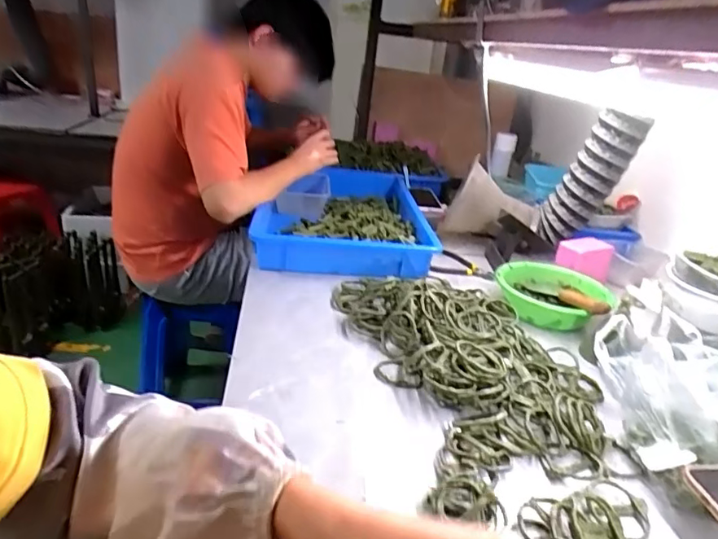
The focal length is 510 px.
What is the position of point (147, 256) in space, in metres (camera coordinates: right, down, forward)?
(-0.526, -0.033, 1.280)

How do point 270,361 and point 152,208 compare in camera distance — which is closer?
point 270,361

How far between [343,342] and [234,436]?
509mm

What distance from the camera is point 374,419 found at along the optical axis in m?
0.637

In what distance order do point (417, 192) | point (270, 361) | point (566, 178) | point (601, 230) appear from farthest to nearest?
point (417, 192)
point (601, 230)
point (566, 178)
point (270, 361)

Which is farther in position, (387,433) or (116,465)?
(387,433)

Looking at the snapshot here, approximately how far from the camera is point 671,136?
1030 mm

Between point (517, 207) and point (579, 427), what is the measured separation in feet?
2.231

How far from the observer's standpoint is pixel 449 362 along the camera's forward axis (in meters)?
0.688

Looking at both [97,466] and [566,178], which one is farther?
[566,178]

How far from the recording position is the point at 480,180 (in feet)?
3.698

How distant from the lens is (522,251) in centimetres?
121.9

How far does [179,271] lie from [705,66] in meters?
1.128

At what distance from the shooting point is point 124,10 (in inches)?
89.26

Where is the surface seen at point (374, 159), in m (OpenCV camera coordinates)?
(0.048, -0.352, 1.652)

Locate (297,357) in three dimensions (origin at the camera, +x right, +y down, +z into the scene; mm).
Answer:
(-91, 131, 765)

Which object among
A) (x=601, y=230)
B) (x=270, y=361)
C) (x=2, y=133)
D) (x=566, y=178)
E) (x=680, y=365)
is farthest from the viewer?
(x=2, y=133)

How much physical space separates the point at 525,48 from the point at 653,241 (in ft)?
2.066

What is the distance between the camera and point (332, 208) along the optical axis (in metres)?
1.383

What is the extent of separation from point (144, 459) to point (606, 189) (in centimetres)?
106.5

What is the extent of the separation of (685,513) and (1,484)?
0.632 metres

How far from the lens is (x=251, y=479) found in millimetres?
273

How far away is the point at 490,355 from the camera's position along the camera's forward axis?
710 mm
